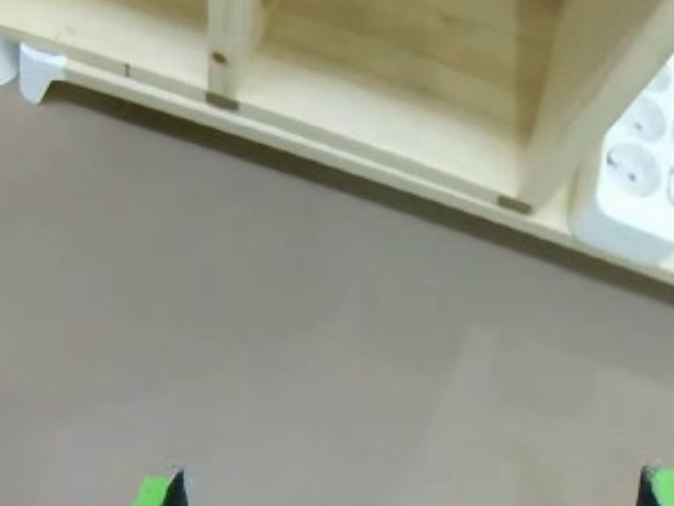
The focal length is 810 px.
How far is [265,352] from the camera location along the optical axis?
1.629 feet

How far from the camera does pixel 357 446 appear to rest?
1.582 ft

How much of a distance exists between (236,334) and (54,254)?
0.13 metres

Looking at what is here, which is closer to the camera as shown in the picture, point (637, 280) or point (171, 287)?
point (171, 287)

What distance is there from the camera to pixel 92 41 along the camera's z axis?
48.3cm

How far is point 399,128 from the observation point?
0.49 meters

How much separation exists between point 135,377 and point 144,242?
0.287ft

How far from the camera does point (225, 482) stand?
1.519 feet

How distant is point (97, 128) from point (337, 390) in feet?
0.78

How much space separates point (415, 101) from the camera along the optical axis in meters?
0.50

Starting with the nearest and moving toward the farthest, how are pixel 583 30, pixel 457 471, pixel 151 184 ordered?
pixel 583 30 → pixel 457 471 → pixel 151 184

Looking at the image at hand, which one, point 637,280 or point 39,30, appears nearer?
point 39,30

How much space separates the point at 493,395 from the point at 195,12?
30.9cm

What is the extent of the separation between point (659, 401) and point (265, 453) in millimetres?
267

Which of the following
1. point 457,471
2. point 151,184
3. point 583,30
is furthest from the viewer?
point 151,184

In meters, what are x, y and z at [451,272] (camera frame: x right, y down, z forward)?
(0.075, 0.013, 0.534)

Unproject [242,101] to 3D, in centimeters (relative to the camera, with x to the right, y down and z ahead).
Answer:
(-5.7, -9.1, 48.1)

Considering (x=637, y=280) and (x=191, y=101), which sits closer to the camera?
(x=191, y=101)

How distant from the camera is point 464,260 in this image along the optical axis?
53.9 cm

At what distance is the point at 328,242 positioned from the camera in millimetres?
530

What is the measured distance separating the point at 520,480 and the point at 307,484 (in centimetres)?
13.4

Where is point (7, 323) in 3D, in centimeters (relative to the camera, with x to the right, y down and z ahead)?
(-20.6, 4.3, 47.9)

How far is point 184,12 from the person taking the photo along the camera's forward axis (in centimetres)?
49.9
